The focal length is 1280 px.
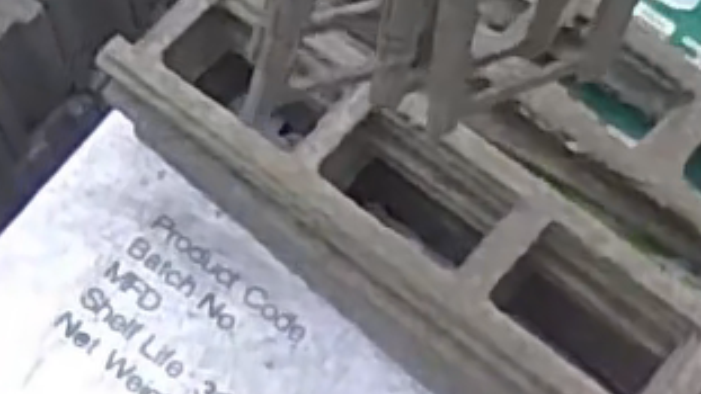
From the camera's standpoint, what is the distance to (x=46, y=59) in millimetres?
1346

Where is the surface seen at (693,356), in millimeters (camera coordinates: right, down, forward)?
(177, 83, 653)

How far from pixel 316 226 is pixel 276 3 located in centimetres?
25.6

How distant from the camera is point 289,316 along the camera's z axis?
0.808m

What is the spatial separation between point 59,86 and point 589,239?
859 mm

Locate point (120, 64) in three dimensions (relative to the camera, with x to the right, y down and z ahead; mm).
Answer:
(-130, -75, 734)

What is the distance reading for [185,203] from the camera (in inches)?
33.02

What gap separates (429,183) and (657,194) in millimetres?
141

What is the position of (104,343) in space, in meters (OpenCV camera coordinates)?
(-0.151, 0.091, 0.797)

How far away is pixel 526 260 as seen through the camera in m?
0.706

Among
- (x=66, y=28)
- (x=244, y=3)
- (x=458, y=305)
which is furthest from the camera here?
(x=66, y=28)

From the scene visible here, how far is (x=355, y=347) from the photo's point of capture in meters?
0.798

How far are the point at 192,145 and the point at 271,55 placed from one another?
0.829 ft

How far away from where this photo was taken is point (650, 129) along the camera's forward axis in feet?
2.657

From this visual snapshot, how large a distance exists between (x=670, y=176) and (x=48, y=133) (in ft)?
2.796

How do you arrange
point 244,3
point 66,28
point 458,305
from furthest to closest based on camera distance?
point 66,28 → point 244,3 → point 458,305

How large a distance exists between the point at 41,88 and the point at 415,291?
32.07 inches

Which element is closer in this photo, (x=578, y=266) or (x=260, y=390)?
(x=578, y=266)

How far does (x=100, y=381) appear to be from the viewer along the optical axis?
0.790 m

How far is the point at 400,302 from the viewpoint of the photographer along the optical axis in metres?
0.694

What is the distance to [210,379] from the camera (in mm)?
790

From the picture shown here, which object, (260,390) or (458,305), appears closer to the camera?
(458,305)

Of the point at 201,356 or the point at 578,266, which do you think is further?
the point at 201,356
